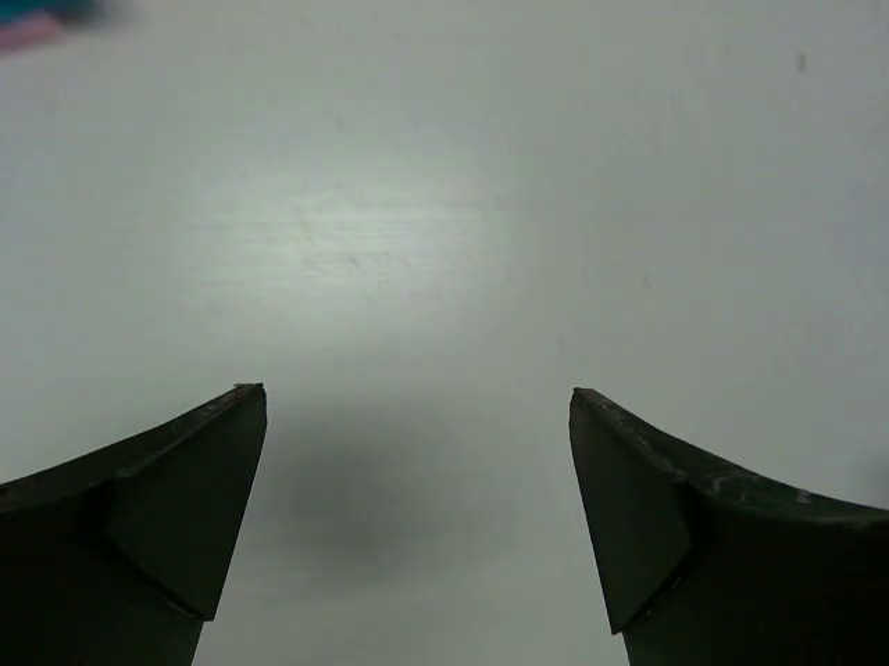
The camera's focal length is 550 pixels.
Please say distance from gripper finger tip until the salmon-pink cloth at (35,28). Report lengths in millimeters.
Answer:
278 mm
